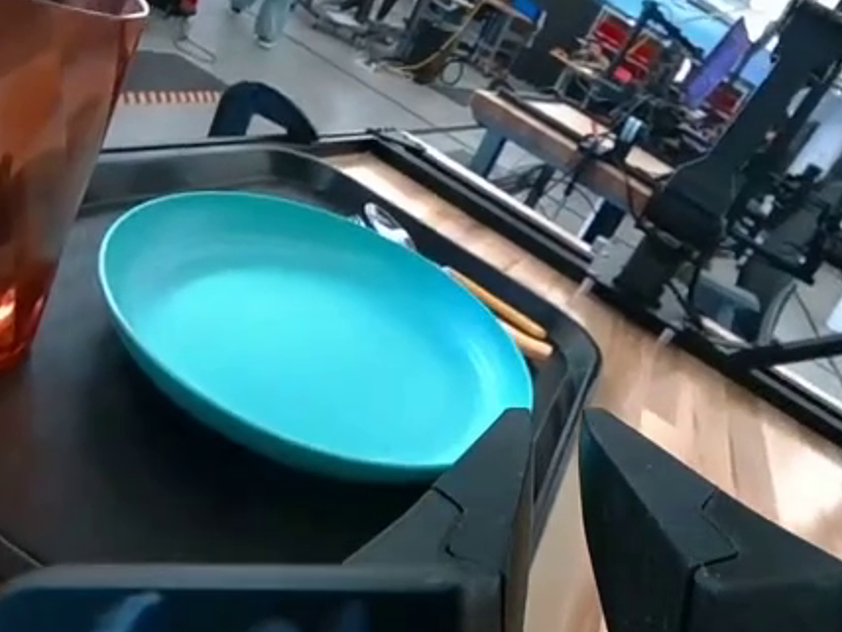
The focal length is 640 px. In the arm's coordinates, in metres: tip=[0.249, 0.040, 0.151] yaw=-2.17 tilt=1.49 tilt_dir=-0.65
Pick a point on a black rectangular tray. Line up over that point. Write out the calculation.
Black rectangular tray: pixel (48, 459)
Where the gripper would land: below the image
Error right in the image ~ -0.124 m
Error up in the image ~ 0.103 m
Image right, in the arm's axes = (cos(yaw), sin(yaw)) = (cos(-2.17), sin(-2.17)) = (-0.564, -0.826)
Image up, in the arm's axes = (-sin(yaw), cos(yaw)) = (0.826, -0.564)
Move = error right * image right + error up * image up = -0.124 * (-0.564, -0.826) + 0.103 * (0.826, -0.564) = (0.155, 0.044) m
New position = tip + move = (0.249, 0.040) + (0.155, 0.044) = (0.404, 0.084) m
Length of the move = sqrt(0.155**2 + 0.044**2) = 0.161 m
Lined up to begin with (within 0.02 m)? 0.161 >= 0.02, so no
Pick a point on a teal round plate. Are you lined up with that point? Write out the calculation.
Teal round plate: pixel (300, 331)
Where the gripper would land: below the image
Error right in the image ~ -0.071 m
Error up in the image ~ 0.255 m
Image right, in the arm's axes = (cos(yaw), sin(yaw)) = (cos(-2.17), sin(-2.17)) = (-0.564, -0.826)
Image up, in the arm's axes = (-sin(yaw), cos(yaw)) = (0.826, -0.564)
Move = error right * image right + error up * image up = -0.071 * (-0.564, -0.826) + 0.255 * (0.826, -0.564) = (0.251, -0.085) m
New position = tip + move = (0.249, 0.040) + (0.251, -0.085) = (0.500, -0.045) m
Length of the move = sqrt(0.251**2 + (-0.085)**2) = 0.265 m
Lined up (within 0.02 m)? 0.265 >= 0.02, so no
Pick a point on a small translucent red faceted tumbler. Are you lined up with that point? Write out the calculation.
Small translucent red faceted tumbler: pixel (2, 44)
Where the gripper would land: below the image
Error right in the image ~ -0.169 m
Error up in the image ~ 0.112 m
Image right, in the arm's axes = (cos(yaw), sin(yaw)) = (cos(-2.17), sin(-2.17)) = (-0.564, -0.826)
Image up, in the arm's axes = (-sin(yaw), cos(yaw)) = (0.826, -0.564)
Move = error right * image right + error up * image up = -0.169 * (-0.564, -0.826) + 0.112 * (0.826, -0.564) = (0.188, 0.076) m
New position = tip + move = (0.249, 0.040) + (0.188, 0.076) = (0.437, 0.116) m
Length of the move = sqrt(0.188**2 + 0.076**2) = 0.203 m
Lined up (within 0.02 m)? 0.203 >= 0.02, so no
